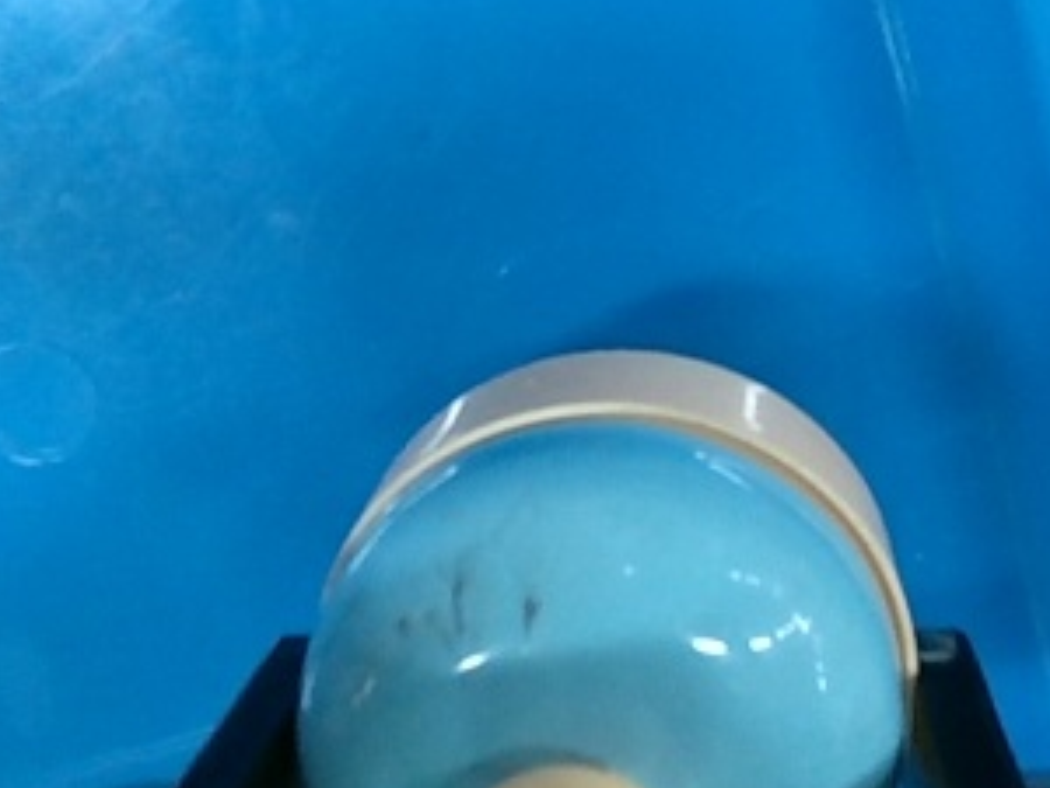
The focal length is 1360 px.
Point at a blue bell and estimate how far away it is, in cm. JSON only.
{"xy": [603, 712], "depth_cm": 11.6}
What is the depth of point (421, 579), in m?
0.123
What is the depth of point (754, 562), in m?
0.123
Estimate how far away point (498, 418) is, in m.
0.139
